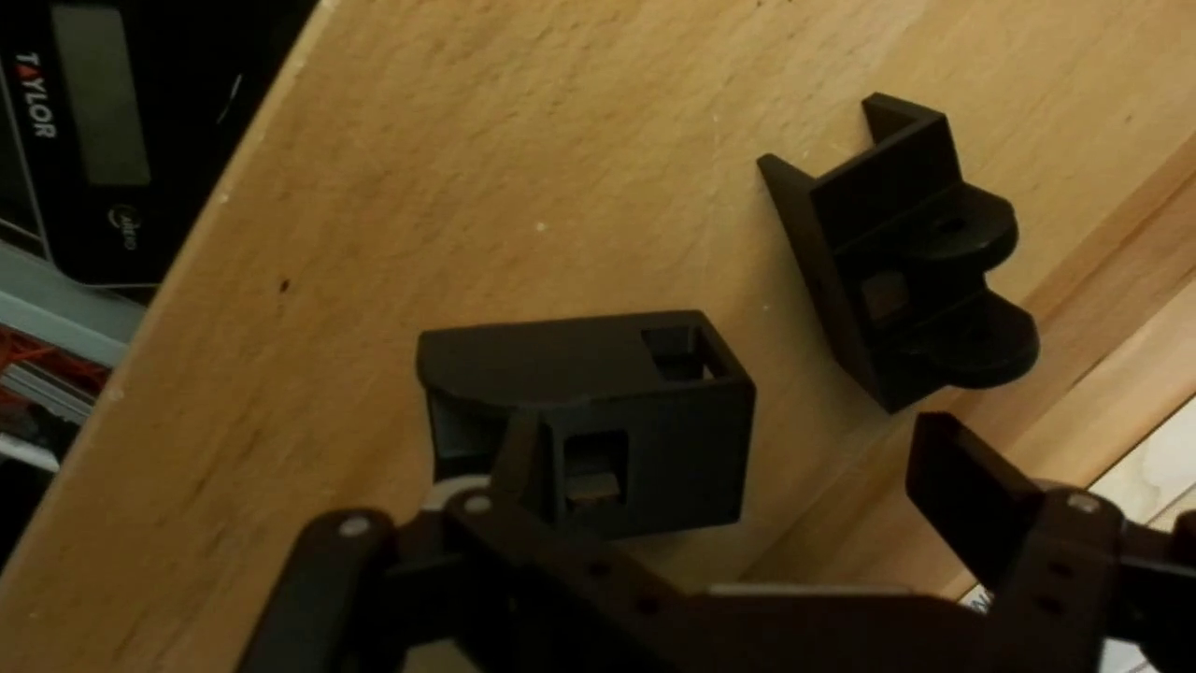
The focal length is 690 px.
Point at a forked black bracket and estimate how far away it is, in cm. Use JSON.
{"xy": [905, 252], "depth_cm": 15.3}
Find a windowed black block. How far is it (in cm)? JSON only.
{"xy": [616, 402], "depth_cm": 16.5}
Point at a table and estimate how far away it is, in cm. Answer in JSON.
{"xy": [513, 207], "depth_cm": 17.5}
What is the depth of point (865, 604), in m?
0.094
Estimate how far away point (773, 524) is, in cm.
24.5
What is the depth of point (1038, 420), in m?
0.242
